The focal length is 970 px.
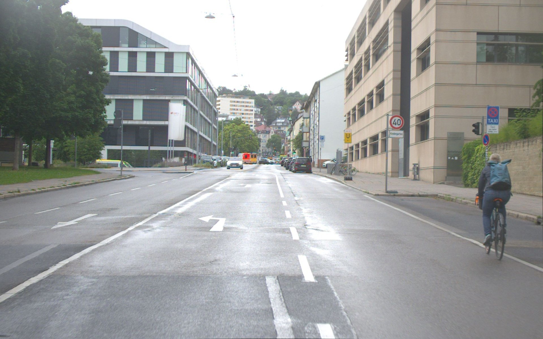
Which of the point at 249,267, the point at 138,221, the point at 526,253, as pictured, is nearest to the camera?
the point at 249,267

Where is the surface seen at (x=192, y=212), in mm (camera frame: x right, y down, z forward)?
(-2009, 1190, 25266)

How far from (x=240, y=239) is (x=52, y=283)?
6.14 m

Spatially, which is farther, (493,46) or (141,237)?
(493,46)

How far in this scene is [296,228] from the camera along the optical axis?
19975mm

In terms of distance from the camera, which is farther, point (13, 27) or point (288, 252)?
point (13, 27)

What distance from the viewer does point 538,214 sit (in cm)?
2577

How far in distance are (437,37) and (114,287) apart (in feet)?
157

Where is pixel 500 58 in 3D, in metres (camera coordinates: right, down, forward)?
(12.99, -6.02, 54.58)

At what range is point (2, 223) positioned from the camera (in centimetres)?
2129

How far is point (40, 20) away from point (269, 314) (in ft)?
190

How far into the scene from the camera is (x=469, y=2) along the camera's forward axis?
5395 centimetres

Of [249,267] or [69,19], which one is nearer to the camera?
[249,267]

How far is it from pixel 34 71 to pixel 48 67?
1.01 m

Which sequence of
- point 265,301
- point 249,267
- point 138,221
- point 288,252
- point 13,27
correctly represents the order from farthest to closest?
point 13,27, point 138,221, point 288,252, point 249,267, point 265,301

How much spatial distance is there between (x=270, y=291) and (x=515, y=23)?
46107mm

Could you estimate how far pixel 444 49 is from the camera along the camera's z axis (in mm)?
53951

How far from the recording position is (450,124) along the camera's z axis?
53.8m

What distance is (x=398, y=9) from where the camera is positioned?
76345 mm

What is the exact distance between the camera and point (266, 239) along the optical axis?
679 inches

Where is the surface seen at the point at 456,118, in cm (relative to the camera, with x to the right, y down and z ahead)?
(1036, -264, 5383)

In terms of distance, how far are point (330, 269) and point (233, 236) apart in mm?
5149

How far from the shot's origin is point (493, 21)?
5392 centimetres
